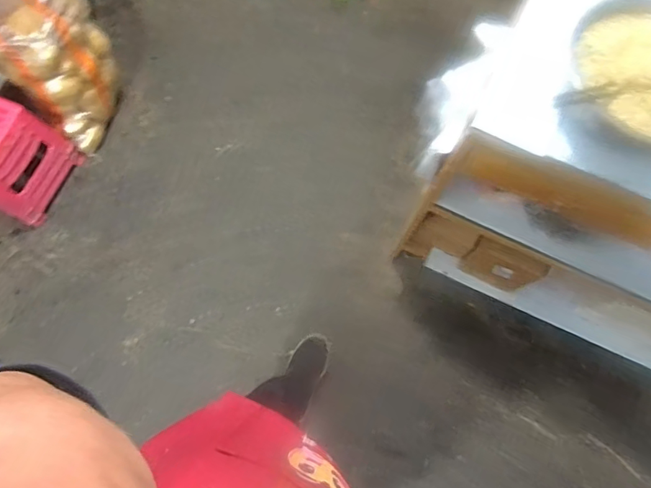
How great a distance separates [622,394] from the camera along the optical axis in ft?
4.621

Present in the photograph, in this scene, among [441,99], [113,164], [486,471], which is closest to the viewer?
[441,99]

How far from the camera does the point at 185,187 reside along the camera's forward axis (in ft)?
5.007

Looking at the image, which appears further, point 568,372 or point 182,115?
point 182,115

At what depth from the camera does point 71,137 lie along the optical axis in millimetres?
1475

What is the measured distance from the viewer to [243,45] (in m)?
1.714

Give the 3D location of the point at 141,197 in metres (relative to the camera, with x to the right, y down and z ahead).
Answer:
(-0.594, -0.153, 1.505)

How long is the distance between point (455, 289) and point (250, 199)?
67.7cm

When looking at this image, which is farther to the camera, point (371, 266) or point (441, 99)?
point (371, 266)

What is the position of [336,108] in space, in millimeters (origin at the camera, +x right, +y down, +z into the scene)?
(34, -496, 1722)

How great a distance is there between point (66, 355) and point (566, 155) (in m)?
1.370

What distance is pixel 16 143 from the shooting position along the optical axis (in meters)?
1.275

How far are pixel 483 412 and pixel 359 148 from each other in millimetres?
878

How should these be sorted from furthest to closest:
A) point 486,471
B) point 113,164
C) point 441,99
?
point 113,164, point 486,471, point 441,99

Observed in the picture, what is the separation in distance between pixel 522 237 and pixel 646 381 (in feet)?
2.233

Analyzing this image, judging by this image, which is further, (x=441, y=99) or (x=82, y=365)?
(x=82, y=365)

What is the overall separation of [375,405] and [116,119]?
1252 mm

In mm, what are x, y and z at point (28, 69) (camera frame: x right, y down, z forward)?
(-851, -499, 1288)

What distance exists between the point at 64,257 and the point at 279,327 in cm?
69.4

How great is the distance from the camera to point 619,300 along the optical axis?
3.776 feet

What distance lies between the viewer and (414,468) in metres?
1.379

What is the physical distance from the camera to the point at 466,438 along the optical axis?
1393 mm

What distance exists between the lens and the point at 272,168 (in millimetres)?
1584
